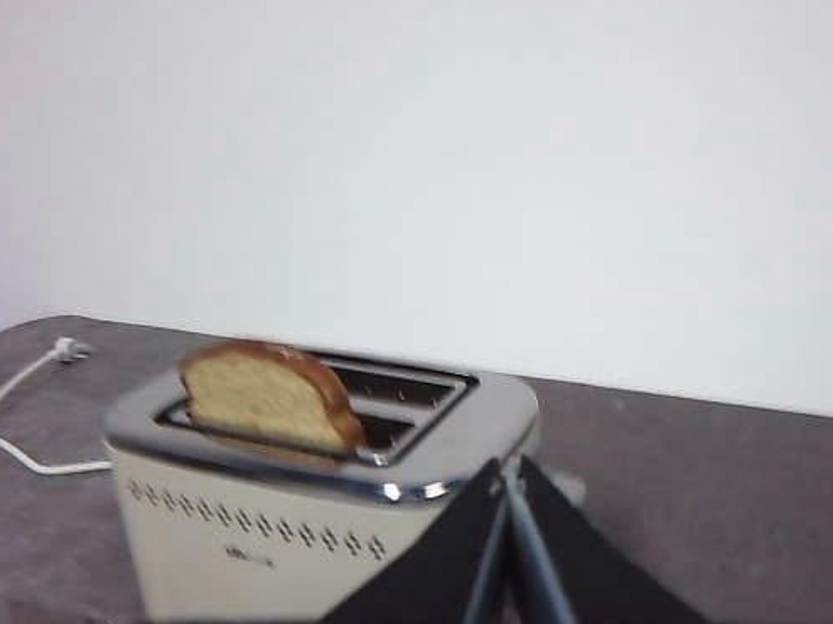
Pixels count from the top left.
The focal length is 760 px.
the slice lateral displacement from the fingertips: Left by 13.1 cm.
the slice z distance from camera: 41.9 cm.
remaining stroke from fingertips to the toaster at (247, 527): 24.1 cm.
the toaster lateral offset from jaws: Left by 14.2 cm.
